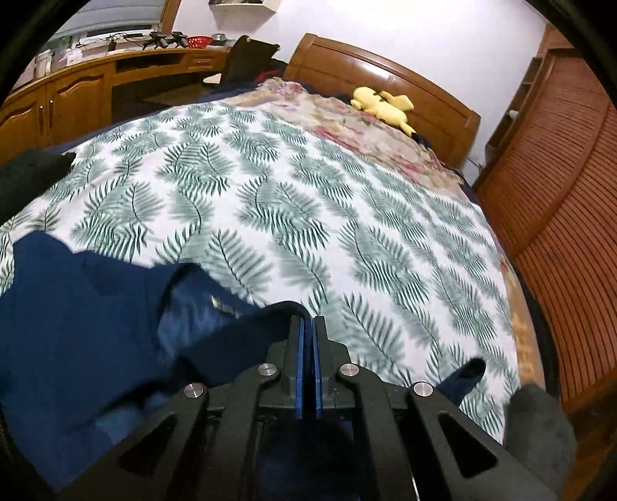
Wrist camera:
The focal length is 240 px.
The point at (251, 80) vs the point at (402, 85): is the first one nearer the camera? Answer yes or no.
yes

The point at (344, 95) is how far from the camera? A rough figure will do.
127 centimetres

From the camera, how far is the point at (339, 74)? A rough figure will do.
123 centimetres

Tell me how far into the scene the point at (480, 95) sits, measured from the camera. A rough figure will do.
105 centimetres

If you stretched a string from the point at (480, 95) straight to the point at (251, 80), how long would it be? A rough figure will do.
157 centimetres

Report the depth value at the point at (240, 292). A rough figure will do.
24 centimetres

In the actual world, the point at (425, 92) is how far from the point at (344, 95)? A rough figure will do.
58 centimetres

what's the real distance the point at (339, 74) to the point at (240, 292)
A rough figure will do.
166 centimetres

